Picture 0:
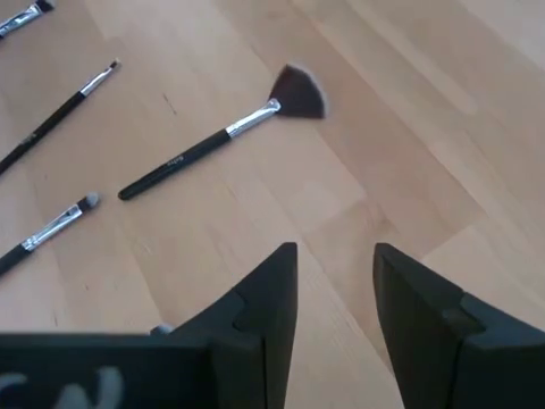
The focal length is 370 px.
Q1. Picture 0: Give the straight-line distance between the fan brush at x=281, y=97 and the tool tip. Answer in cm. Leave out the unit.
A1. 17.8

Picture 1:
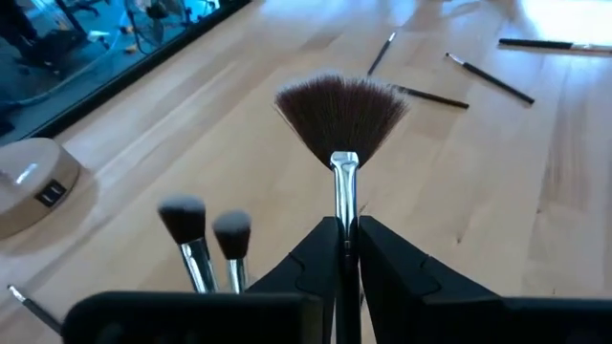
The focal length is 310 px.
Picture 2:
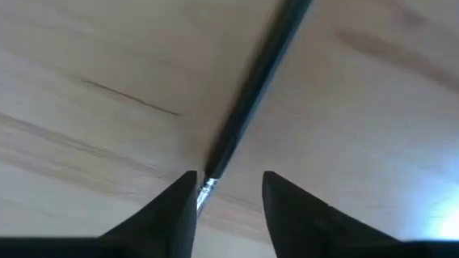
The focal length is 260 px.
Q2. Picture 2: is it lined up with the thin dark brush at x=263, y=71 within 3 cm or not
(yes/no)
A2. No

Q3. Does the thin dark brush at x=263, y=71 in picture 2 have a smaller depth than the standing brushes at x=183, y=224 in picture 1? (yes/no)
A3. Yes

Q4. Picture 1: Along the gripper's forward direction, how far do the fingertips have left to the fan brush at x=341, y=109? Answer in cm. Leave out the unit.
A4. 2.0

